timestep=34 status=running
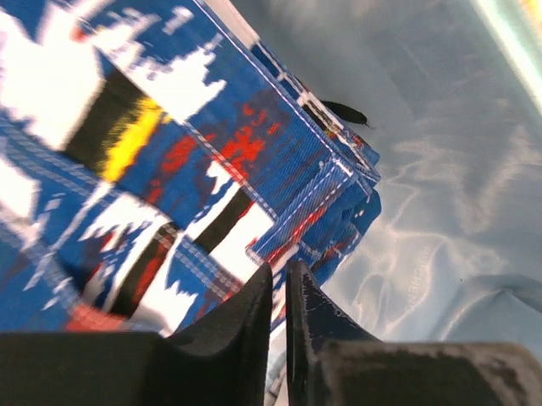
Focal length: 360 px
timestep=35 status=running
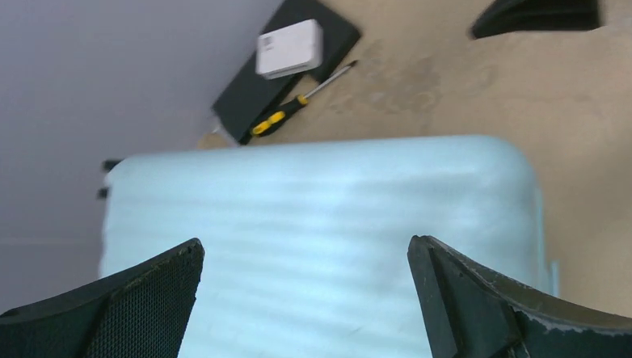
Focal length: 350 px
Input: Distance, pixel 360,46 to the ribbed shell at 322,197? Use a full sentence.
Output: The Euclidean distance from pixel 360,46 to the ribbed shell at 322,197 measures 14.4 in.
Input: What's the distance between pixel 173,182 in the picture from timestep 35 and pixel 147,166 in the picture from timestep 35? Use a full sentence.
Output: From pixel 173,182 in the picture from timestep 35 to pixel 147,166 in the picture from timestep 35 it is 1.8 in.
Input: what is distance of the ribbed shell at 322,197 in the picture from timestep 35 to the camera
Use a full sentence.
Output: The depth of the ribbed shell at 322,197 in the picture from timestep 35 is 9.6 in.
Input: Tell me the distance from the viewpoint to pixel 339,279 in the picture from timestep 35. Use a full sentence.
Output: Relative to the camera, pixel 339,279 in the picture from timestep 35 sits at a depth of 8.9 in.
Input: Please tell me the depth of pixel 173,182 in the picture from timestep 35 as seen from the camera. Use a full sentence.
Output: Pixel 173,182 in the picture from timestep 35 lies at roughly 12.4 in from the camera.
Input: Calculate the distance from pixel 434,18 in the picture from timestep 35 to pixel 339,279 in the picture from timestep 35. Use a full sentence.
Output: The direct distance between pixel 434,18 in the picture from timestep 35 and pixel 339,279 in the picture from timestep 35 works out to 16.2 in.
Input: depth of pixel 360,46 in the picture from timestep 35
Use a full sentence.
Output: Along the camera's viewing axis, pixel 360,46 in the picture from timestep 35 is 20.9 in out.
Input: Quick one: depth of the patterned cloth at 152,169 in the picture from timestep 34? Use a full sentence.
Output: The camera sees the patterned cloth at 152,169 in the picture from timestep 34 at a depth of 6.2 in.
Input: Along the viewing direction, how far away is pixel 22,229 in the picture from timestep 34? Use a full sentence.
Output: The camera's distance to pixel 22,229 in the picture from timestep 34 comes out to 6.6 in.
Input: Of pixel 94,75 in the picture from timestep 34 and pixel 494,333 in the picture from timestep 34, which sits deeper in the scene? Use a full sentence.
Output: Looking at pixel 94,75 in the picture from timestep 34 and pixel 494,333 in the picture from timestep 34, the one further back is pixel 494,333 in the picture from timestep 34.
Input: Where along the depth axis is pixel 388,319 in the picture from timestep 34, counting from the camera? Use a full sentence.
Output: Pixel 388,319 in the picture from timestep 34 has a depth from the camera of 9.7 in.
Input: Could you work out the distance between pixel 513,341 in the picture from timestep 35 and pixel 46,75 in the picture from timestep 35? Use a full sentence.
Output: A string stretched from pixel 513,341 in the picture from timestep 35 to pixel 46,75 in the picture from timestep 35 would measure 22.9 in.
